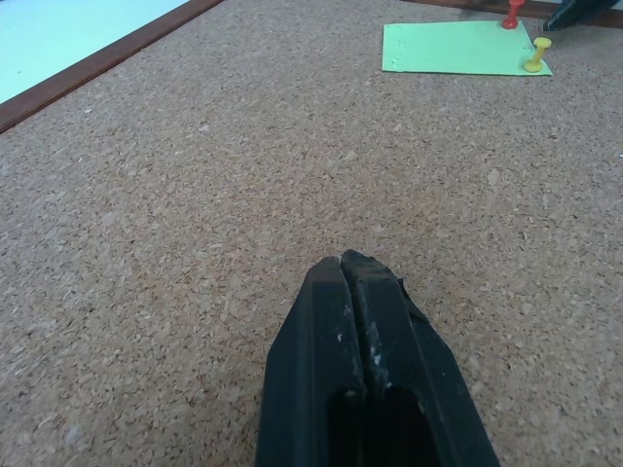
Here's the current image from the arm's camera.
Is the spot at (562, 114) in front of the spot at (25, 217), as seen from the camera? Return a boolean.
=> False
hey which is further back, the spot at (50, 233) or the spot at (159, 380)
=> The spot at (50, 233).
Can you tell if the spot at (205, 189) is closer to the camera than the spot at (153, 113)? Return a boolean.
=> True
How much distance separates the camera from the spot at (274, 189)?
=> 131 mm.
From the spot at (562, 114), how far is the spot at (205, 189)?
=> 144 mm.
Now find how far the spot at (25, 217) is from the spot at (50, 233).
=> 14 mm.
